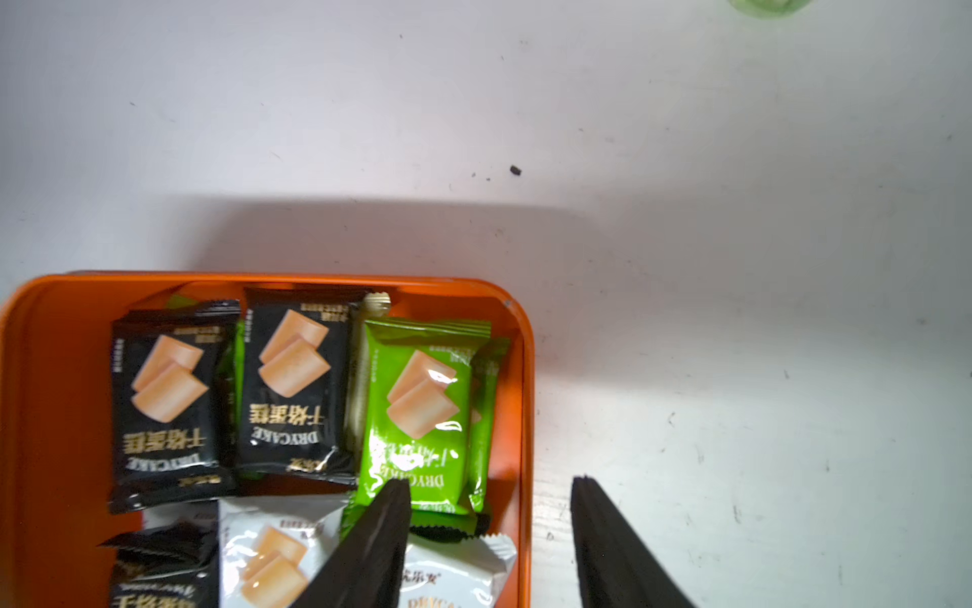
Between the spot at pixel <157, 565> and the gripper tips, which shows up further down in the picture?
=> The spot at pixel <157, 565> is further down in the picture.
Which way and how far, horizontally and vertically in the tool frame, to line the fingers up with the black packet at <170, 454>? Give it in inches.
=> Shift 5.0 inches to the left and 1.0 inches down.
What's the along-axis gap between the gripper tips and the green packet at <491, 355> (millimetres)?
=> Something like 62 millimetres.
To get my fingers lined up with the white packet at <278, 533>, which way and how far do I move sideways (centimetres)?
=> Something like 8.3 centimetres to the left.
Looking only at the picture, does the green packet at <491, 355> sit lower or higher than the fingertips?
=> In the picture, the green packet at <491, 355> appears higher than the fingertips.
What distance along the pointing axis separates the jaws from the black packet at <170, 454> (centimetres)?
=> The black packet at <170, 454>: 3.3 centimetres.
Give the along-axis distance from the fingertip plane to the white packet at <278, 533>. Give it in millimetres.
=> Around 19 millimetres to go.
